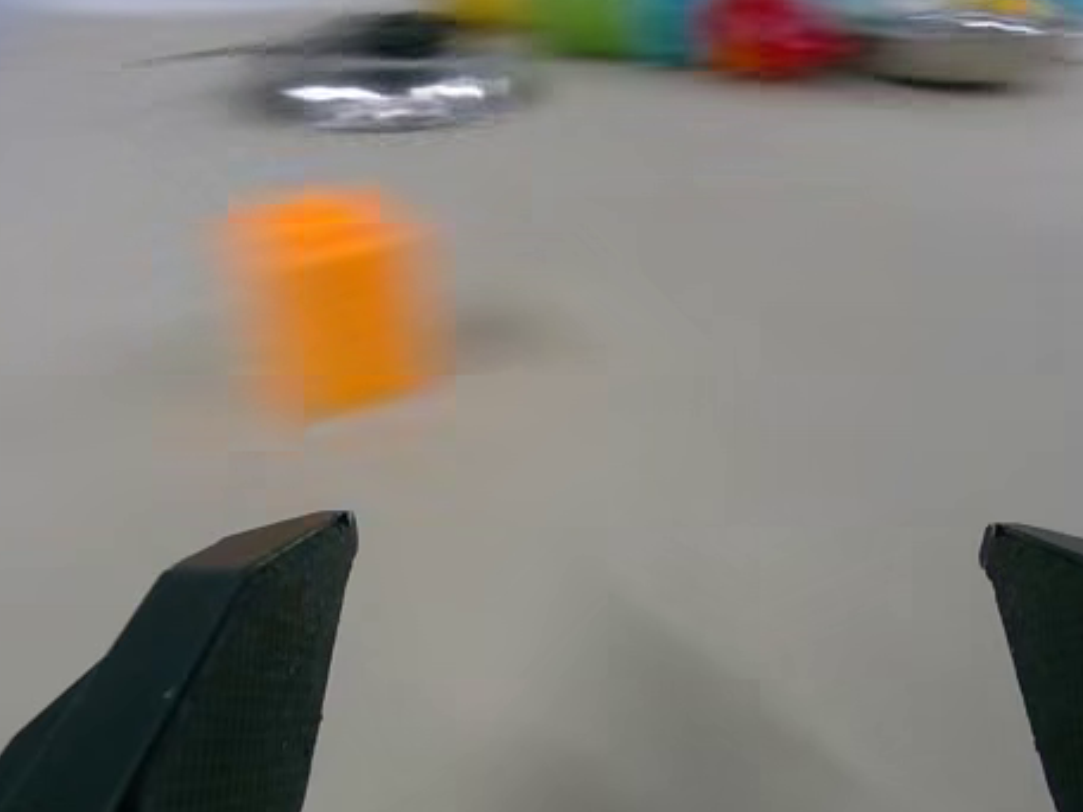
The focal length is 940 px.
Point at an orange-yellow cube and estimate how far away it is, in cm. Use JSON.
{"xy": [336, 302], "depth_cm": 21.3}
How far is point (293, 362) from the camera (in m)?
0.217
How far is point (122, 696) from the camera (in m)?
0.063
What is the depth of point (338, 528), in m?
0.099
